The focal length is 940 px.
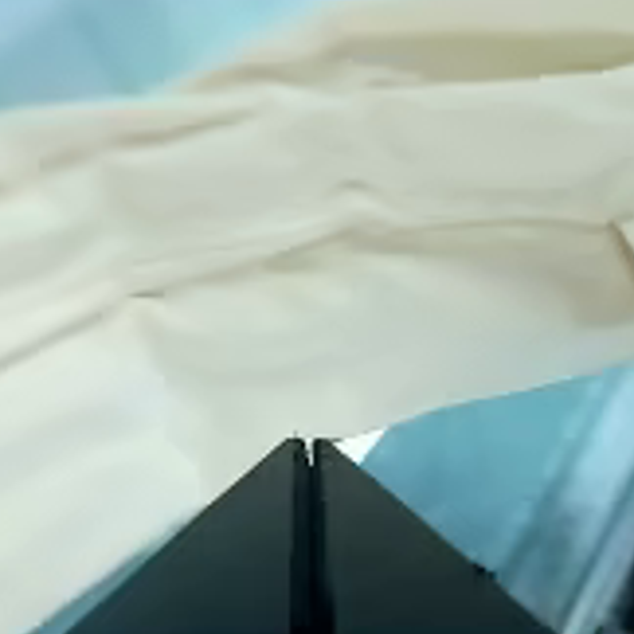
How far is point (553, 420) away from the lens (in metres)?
0.530

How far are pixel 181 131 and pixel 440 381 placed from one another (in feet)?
0.605

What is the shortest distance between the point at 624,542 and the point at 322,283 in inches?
11.13

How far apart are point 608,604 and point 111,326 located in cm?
35.8

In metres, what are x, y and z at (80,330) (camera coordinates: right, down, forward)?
(-0.084, 0.005, 0.332)

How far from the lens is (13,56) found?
0.312 m

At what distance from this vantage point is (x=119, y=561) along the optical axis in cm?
34.1

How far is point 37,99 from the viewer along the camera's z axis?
318 millimetres

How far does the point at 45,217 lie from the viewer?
12.71 inches

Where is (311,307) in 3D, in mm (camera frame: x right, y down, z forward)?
(-3, -4, 406)

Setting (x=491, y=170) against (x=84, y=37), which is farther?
(x=491, y=170)

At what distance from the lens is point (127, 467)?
343 millimetres

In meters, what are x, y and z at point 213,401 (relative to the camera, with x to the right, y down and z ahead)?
(-0.041, 0.033, 0.369)

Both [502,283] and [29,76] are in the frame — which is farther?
[502,283]

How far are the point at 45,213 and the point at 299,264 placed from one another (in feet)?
0.385

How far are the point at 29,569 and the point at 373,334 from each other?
0.610 feet

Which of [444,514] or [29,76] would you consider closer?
[29,76]

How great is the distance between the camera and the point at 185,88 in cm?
36.1

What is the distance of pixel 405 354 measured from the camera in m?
0.447

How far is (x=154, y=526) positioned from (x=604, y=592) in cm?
31.2

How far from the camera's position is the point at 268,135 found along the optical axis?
0.389 meters
